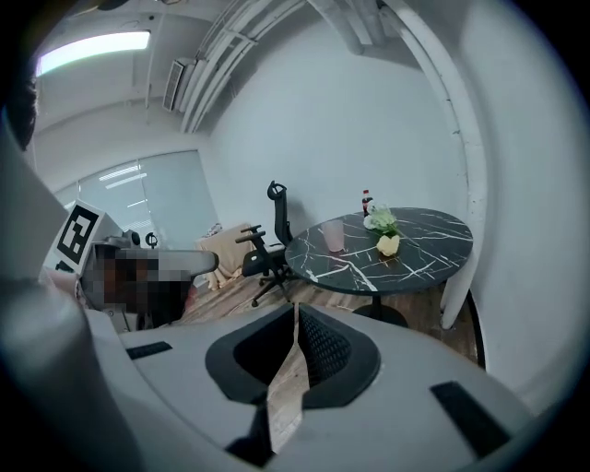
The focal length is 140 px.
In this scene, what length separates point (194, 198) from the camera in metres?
2.070

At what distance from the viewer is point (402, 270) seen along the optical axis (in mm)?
280

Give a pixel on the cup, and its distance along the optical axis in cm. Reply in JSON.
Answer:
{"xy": [333, 235], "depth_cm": 46.2}

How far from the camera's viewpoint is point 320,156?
1.150m

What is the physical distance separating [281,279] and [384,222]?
3.890 feet

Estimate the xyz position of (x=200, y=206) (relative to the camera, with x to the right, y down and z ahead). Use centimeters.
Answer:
(-169.8, -50.8, 214.3)

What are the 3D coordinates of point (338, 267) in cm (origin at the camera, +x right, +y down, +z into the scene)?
(11.9, 9.1, 38.0)

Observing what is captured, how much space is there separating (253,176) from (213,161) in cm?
113.3

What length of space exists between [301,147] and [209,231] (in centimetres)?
168.7

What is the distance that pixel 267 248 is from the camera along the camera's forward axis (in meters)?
1.435

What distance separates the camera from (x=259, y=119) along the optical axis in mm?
1350

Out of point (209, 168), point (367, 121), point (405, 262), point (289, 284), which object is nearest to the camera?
point (405, 262)

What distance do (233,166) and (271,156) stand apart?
774 millimetres

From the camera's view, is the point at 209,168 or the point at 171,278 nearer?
the point at 171,278

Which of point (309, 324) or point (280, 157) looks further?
point (280, 157)

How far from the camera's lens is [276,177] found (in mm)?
1519

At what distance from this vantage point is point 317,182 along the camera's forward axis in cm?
126.7

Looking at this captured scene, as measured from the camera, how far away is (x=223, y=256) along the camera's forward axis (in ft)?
6.185
